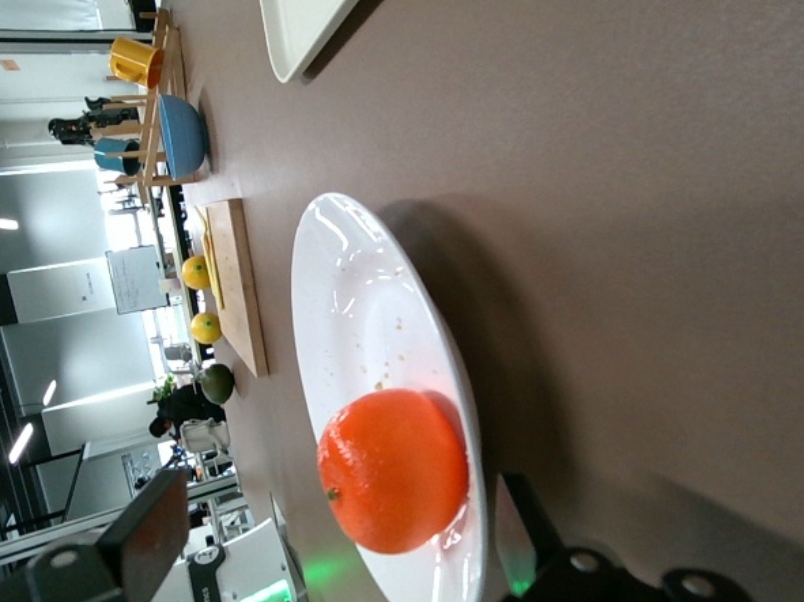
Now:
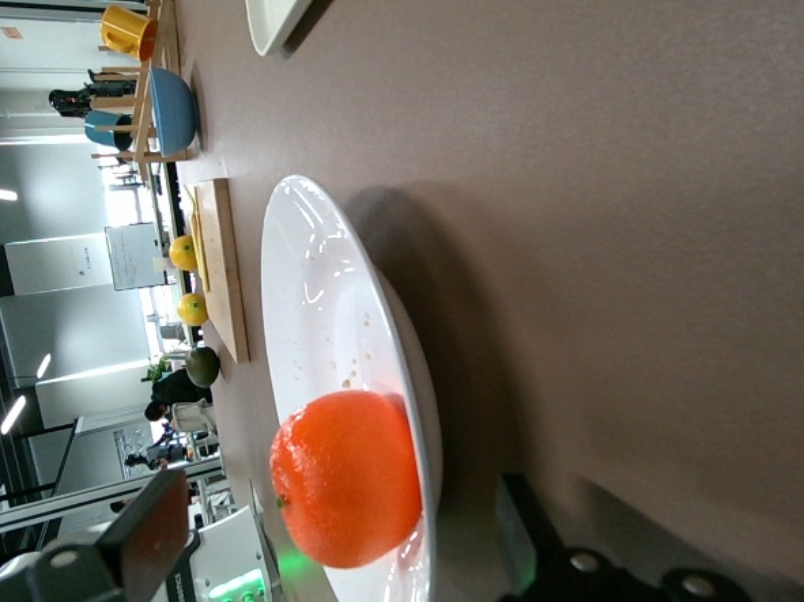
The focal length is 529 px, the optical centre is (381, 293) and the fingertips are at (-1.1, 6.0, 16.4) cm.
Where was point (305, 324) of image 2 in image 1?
[335, 332]
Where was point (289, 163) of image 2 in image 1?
[310, 181]
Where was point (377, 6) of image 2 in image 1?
[401, 36]
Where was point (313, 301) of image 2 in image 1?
[344, 310]
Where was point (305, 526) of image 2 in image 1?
[356, 515]
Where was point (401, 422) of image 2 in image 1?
[441, 416]
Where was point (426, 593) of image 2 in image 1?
[478, 571]
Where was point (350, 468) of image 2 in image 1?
[397, 458]
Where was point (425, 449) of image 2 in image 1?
[468, 438]
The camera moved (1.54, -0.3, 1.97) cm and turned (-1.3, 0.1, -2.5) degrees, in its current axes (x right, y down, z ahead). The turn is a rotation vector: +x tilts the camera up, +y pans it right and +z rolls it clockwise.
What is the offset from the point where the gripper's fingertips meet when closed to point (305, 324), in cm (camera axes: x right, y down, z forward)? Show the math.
In image 1: (335, 332)
Lens distortion: small
Corrected for the turn = (335, 332) rotated by (1.3, -0.1, 2.5) degrees = (333, 318)
Shift in x = 333 - 305 = 28 px
Pixels from centre = 333 - 381 = -48 px
Depth = (focal length * move right - pixels from centre * move ahead) / shift = (529 * 1.54 - (-48) * 1.97) / 28 = (814.66 - (-94.56)) / 28 = 909.22 / 28 = 32.5 cm
Right of the camera = (x - centre x) * depth / focal length = (305 - 381) * 32.5 / 529 = -4.7 cm
Down from the camera = (y - centre y) * depth / focal length = (324 - 293) * 32.5 / 529 = 1.9 cm
From the fingertips = (right, down, depth) - fingertips = (-4.7, 1.9, 32.5) - (-1.1, 6.0, 16.4) = (-3.6, -4.1, 16.1) cm
Would the fingertips close on that exact spot? no
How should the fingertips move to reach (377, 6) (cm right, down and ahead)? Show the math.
In image 1: (401, 36)
Lens distortion: small
Corrected for the turn = (401, 36) rotated by (1.3, -0.1, 2.5) degrees = (412, 22)
Shift in x = 412 - 377 = 35 px
Pixels from centre = 412 - 381 = 31 px
Depth = (focal length * move right - pixels from centre * move ahead) / shift = (529 * 1.54 - 31 * 1.97) / 35 = (814.66 - 61.07) / 35 = 753.59 / 35 = 21.5 cm
Right of the camera = (x - centre x) * depth / focal length = (377 - 381) * 21.5 / 529 = -0.2 cm
Down from the camera = (y - centre y) * depth / focal length = (6 - 293) * 21.5 / 529 = -11.7 cm
From the fingertips = (right, down, depth) - fingertips = (-0.2, -11.7, 21.5) - (-1.1, 6.0, 16.4) = (0.9, -17.7, 5.1) cm
Would the fingertips close on that exact spot? no
